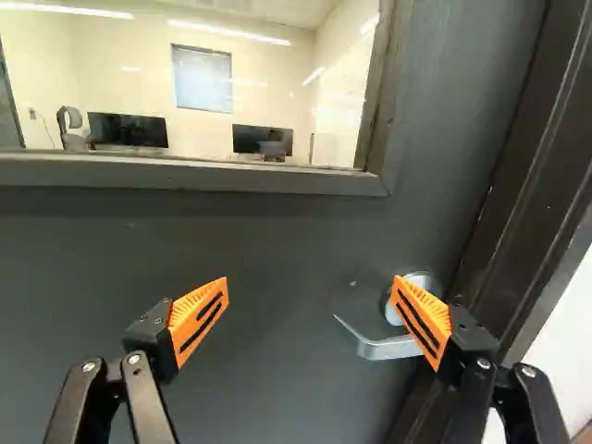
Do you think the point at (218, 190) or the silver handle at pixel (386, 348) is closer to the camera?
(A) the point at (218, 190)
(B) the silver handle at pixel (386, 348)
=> (A) the point at (218, 190)
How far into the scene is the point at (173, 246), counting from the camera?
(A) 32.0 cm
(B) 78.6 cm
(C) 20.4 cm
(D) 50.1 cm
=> (C) 20.4 cm
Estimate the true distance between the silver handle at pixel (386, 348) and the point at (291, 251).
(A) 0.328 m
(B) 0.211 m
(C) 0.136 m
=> (C) 0.136 m
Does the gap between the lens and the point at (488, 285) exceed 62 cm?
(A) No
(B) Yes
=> (A) No
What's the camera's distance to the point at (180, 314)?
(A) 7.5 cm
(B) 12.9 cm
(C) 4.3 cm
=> (B) 12.9 cm
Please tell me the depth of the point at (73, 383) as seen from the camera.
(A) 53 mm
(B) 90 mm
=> (B) 90 mm
